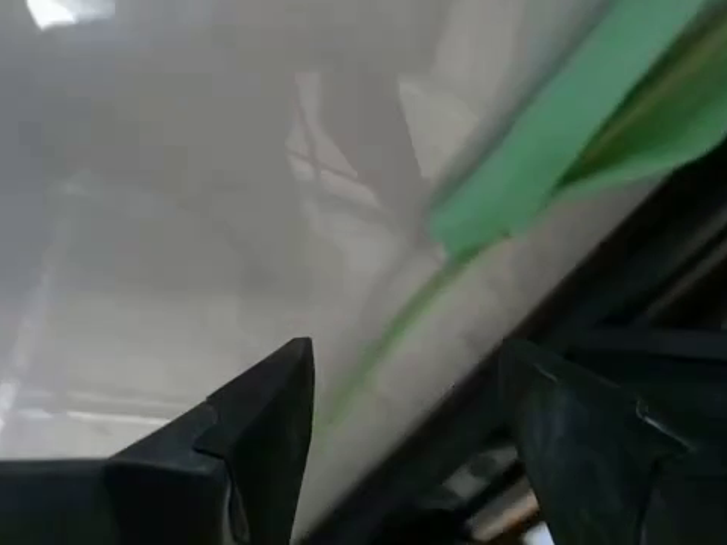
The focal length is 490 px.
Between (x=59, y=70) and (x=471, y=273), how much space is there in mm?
109

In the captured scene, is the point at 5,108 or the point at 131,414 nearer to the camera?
the point at 5,108

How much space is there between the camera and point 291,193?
0.121 metres

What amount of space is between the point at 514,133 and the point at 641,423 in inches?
2.88

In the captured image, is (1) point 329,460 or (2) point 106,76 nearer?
(2) point 106,76

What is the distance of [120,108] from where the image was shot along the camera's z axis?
98 mm

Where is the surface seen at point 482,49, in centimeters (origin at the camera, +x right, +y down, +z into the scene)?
(2.7, -5.1, 11.1)

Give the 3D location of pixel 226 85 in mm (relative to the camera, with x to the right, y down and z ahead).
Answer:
(-28, -39, 101)

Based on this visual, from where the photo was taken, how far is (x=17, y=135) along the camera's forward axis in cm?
9.5

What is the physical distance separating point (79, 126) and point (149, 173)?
0.052 feet

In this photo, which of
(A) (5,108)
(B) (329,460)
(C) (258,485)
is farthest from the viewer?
(B) (329,460)

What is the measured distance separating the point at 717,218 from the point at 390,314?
92mm

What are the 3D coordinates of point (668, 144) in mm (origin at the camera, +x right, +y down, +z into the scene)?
(73, -30, 116)

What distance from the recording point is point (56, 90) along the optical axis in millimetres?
92

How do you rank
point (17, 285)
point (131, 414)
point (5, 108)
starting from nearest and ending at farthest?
point (5, 108) < point (17, 285) < point (131, 414)

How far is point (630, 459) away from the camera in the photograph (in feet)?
0.201

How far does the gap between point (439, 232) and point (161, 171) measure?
68mm

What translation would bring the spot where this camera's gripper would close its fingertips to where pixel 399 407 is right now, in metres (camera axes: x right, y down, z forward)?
(0.003, 0.028, 0.064)

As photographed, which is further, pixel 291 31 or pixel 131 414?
pixel 131 414

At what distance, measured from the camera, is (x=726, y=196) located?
128 millimetres

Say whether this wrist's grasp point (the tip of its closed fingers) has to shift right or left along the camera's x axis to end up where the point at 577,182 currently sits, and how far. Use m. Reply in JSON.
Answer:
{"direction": "right", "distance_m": 0.043}

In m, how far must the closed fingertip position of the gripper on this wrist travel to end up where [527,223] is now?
0.051

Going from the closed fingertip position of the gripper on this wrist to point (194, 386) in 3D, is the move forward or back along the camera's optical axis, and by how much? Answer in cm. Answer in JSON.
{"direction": "forward", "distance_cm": 3.9}

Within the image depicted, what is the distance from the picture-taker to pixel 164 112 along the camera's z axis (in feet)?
0.330

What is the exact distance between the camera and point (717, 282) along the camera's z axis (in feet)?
0.457

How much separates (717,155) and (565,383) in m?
0.094

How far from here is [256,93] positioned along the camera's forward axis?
104 millimetres
